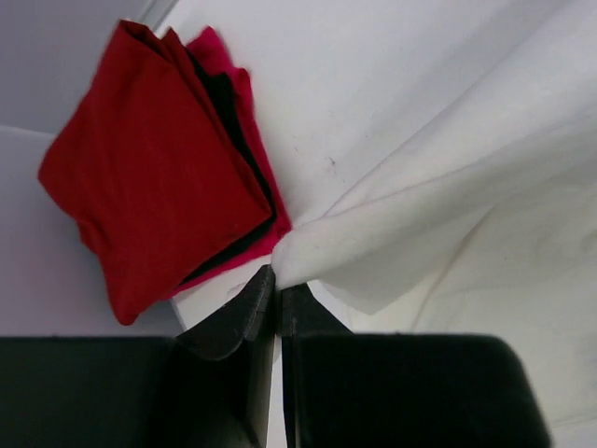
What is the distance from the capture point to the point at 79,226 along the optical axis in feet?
1.506

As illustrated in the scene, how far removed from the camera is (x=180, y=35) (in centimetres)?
44.3

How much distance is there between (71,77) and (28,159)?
0.425 feet

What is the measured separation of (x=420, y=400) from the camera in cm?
3.1

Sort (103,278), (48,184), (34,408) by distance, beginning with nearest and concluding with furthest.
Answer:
(34,408) < (48,184) < (103,278)

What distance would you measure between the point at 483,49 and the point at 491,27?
0.053ft

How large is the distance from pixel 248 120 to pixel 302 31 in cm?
10.5

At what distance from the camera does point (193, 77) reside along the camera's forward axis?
0.354 meters

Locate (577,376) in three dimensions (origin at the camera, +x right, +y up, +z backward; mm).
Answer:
(220, -114, -280)

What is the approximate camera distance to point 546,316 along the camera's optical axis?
286 mm

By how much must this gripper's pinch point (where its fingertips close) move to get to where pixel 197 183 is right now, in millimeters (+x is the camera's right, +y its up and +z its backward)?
(-87, 61, -196)

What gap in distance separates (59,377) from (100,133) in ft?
1.391

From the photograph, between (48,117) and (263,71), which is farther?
(48,117)

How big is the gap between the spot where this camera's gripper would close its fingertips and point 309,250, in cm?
1.4

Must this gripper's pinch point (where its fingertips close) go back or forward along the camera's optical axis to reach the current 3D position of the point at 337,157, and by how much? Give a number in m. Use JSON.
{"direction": "forward", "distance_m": 0.210}

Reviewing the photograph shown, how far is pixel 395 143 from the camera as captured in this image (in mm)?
331

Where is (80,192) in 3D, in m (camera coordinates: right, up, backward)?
(-0.259, 0.045, -0.438)

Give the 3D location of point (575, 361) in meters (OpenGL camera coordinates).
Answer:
(0.218, -0.102, -0.280)

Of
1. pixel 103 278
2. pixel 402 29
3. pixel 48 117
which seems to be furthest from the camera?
pixel 48 117

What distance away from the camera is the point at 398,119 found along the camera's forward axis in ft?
1.074

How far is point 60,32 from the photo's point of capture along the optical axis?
1.441 ft

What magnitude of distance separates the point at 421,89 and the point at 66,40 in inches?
17.15

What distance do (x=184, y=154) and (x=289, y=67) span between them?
5.55 inches

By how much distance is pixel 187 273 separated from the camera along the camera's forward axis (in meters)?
0.380

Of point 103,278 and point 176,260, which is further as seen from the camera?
point 103,278

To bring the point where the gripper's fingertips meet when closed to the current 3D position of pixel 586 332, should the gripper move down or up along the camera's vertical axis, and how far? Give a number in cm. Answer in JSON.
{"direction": "down", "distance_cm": 6.2}
